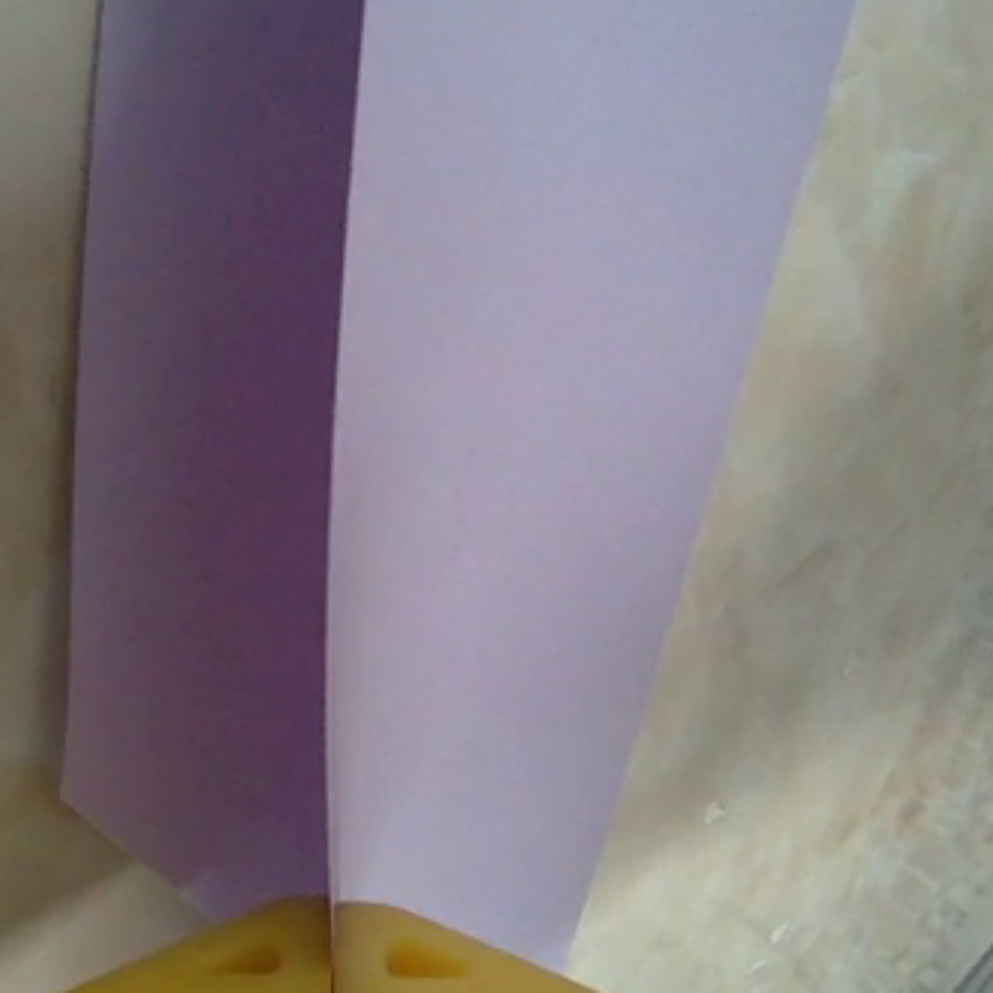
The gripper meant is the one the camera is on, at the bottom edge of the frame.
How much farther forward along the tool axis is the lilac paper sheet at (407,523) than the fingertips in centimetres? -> approx. 3.0cm
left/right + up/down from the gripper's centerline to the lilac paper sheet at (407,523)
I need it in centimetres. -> right 0.7cm, up 2.5cm
